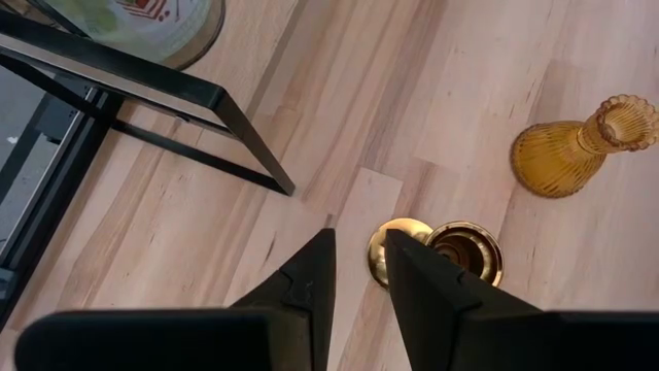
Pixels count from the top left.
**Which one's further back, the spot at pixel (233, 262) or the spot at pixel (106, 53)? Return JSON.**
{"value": "spot at pixel (233, 262)"}

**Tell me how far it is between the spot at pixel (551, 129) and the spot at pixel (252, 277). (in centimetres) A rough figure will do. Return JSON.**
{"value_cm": 28}

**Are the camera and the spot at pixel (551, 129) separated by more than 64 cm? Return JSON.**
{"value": false}

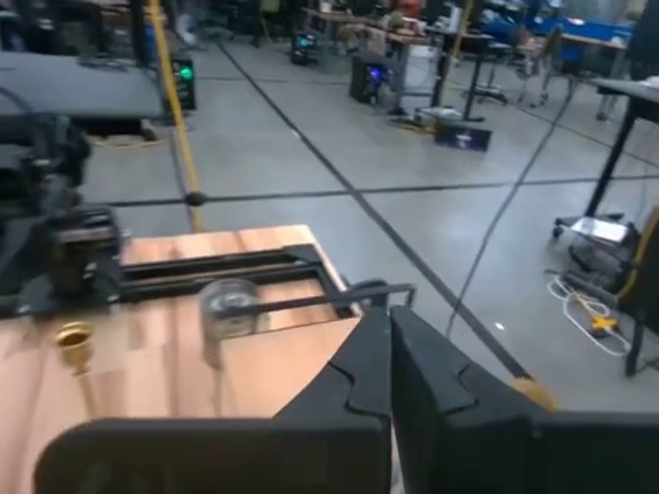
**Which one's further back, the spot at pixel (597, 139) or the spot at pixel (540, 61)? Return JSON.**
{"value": "spot at pixel (540, 61)"}

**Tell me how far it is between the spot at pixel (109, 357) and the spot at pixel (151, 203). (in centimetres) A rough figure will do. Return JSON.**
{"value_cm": 243}

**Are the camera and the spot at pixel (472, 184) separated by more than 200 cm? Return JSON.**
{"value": true}

